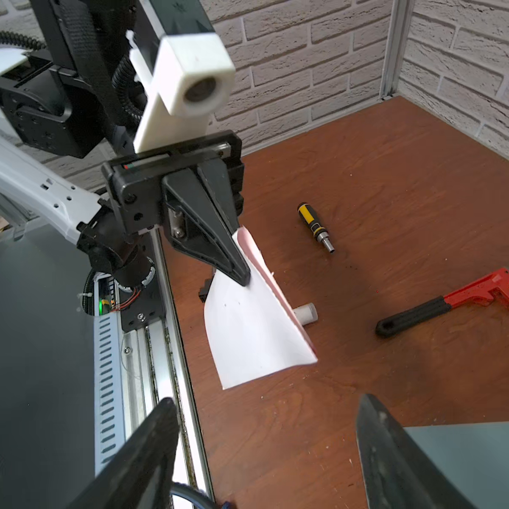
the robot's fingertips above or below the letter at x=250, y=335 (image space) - below
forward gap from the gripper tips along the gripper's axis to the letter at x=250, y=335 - 3.5 inches
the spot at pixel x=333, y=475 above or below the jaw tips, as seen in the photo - below
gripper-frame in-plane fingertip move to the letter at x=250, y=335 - left 0.3 inches / down 2.0 inches
